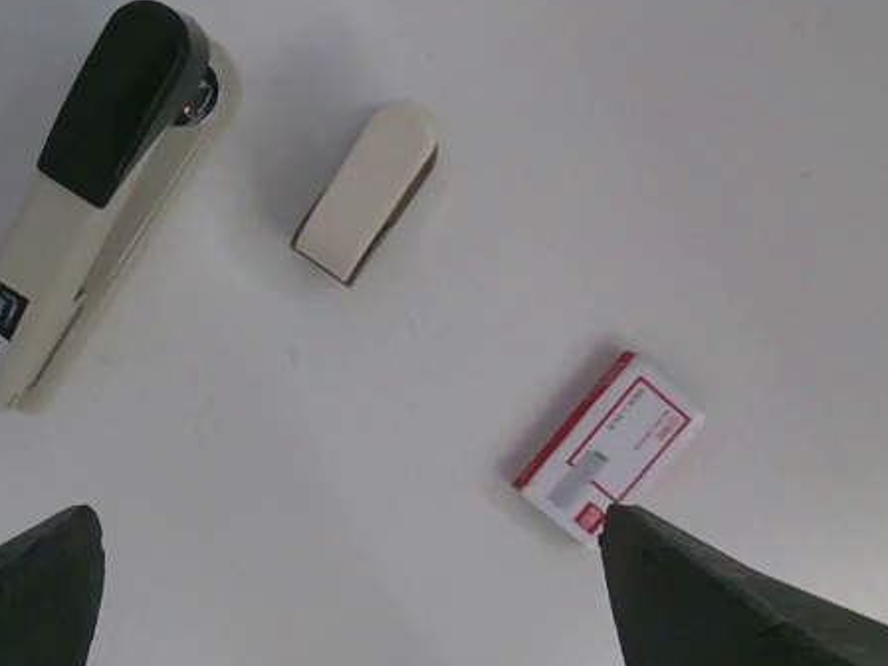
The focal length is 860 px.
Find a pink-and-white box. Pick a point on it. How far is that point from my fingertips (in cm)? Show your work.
Where the fingertips would meet: at (351, 525), depth: about 14.9 cm
Pink-and-white box: at (627, 429), depth: about 32.1 cm
Forward = object depth - fingertip depth = 32.1 - 14.9 = 17.2 cm
Right of the fingertips: about 10.1 cm
Down from the fingertips: about -1.6 cm
Total distance = sqrt(forward^2 + right^2 + down^2) = sqrt(17.2^2 + 10.1^2 + (-1.6)^2) = 20.0 cm
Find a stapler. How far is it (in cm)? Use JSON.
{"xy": [149, 102], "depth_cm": 26.2}
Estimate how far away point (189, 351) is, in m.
0.326
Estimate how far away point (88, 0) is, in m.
0.313
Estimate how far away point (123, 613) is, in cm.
33.6
